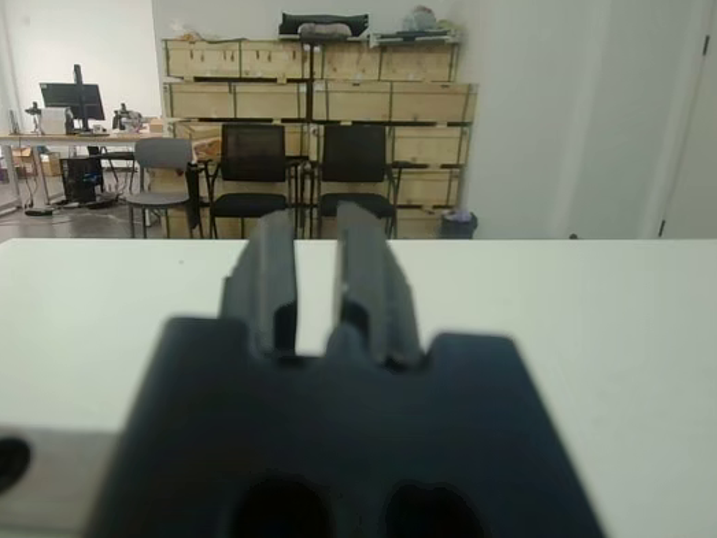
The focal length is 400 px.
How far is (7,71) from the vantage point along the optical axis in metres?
3.38

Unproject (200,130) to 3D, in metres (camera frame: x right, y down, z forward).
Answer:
(-1.109, -0.978, 2.714)

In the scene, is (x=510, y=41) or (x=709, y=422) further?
(x=510, y=41)

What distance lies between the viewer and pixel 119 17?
10.970ft

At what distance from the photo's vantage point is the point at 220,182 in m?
2.56

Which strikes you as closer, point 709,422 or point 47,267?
point 709,422

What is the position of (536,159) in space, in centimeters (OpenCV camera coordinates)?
(117.7, -73.4, 280.9)

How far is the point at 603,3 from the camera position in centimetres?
251.2

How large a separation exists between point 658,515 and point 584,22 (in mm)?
3109

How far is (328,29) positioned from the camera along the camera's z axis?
2.81 m

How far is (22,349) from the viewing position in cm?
32.0

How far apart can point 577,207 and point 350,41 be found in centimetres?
193.5

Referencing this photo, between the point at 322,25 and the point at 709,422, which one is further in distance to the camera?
the point at 322,25

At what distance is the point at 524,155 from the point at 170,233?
2365 millimetres

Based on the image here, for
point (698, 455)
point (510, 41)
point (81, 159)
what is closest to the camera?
point (698, 455)

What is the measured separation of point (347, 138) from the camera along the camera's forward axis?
2669 millimetres

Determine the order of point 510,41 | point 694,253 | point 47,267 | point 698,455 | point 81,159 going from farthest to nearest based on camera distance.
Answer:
point 81,159
point 510,41
point 694,253
point 47,267
point 698,455

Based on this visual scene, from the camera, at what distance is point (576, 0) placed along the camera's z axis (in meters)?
2.54

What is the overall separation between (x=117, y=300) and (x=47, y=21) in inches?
177.21

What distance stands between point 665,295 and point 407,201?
258.3cm

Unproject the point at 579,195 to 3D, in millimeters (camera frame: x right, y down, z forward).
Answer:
(1420, -485, 2777)

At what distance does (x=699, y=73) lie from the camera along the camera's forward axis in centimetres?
259.1

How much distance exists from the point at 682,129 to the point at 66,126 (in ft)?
14.52
